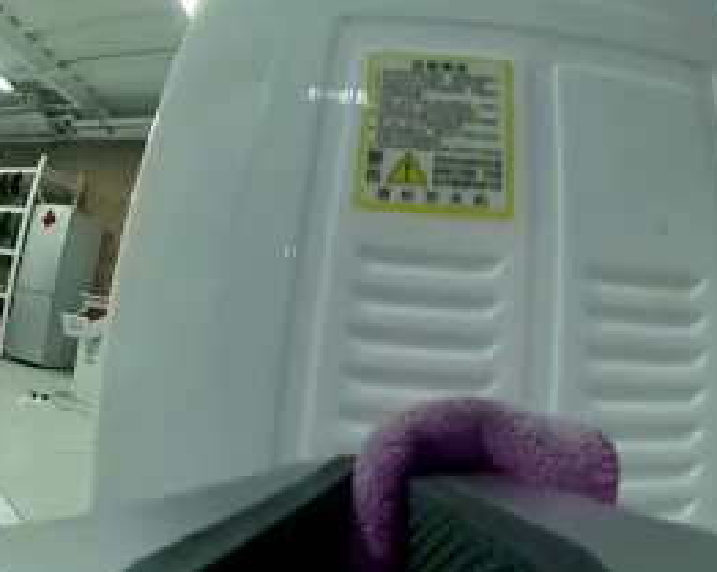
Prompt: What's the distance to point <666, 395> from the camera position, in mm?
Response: 123 mm

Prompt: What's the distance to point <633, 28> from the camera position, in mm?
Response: 143 mm

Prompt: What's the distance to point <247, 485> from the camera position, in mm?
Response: 93 mm

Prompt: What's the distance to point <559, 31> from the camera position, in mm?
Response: 146 mm

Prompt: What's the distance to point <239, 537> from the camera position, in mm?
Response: 68 mm

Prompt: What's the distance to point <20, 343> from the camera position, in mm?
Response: 3220 mm

